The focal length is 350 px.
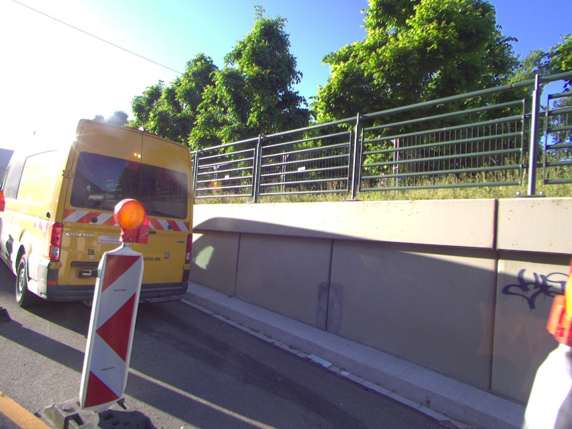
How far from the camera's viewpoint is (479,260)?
3815 millimetres

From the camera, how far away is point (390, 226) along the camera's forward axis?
4.37 metres

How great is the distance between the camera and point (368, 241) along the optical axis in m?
4.57

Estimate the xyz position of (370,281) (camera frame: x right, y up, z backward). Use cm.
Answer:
(107, -83, -457)

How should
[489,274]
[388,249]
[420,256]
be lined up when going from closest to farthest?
[489,274]
[420,256]
[388,249]

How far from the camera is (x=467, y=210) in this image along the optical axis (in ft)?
12.5

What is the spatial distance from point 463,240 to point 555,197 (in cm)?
125

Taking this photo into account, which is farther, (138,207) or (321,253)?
(321,253)

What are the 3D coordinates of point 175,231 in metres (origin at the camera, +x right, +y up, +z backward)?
(-1.57, -0.23, -4.94)

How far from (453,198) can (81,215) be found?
469 cm

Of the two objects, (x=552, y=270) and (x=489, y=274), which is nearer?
(x=552, y=270)

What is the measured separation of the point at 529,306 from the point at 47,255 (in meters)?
5.30

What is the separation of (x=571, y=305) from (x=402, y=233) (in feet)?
5.36

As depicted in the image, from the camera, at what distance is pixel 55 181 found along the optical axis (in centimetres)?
408

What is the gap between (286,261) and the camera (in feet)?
18.3

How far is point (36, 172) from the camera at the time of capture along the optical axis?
4.81m

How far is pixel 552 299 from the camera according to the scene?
11.1 feet

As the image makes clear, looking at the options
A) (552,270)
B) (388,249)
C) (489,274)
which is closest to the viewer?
(552,270)

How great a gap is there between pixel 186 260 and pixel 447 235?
3.51 metres

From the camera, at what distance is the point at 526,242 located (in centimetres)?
348

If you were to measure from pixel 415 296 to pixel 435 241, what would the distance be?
0.68 meters

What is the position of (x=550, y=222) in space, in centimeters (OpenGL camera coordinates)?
(242, -7, -338)

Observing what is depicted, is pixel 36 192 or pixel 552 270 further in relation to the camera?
pixel 36 192
